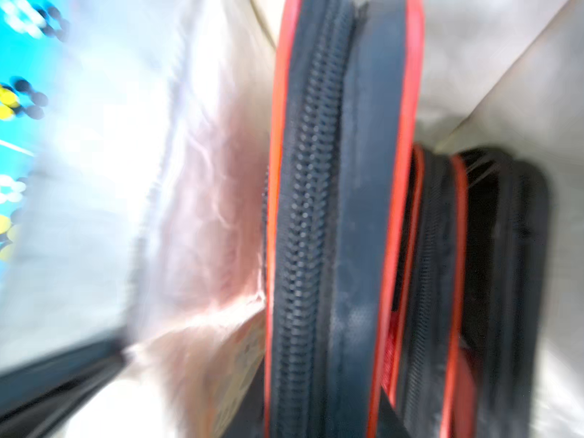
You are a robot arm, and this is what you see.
20 cm — is point [515, 218] closer than that to the camera? -> Yes.
how far away is point [470, 236] from the camera in this shot
No need to be exact. -> 12 cm.
Farther one, point [12, 394] or point [435, 360]? -> Point [435, 360].
Between point [458, 378] and point [141, 132], which is nearer the lens? -> Point [141, 132].
Tell me the distance between the camera and point [542, 229]. No need to be exact. -> 10 cm.
how far between point [435, 360] and point [515, 218]
No need to be exact. -> 7 cm.
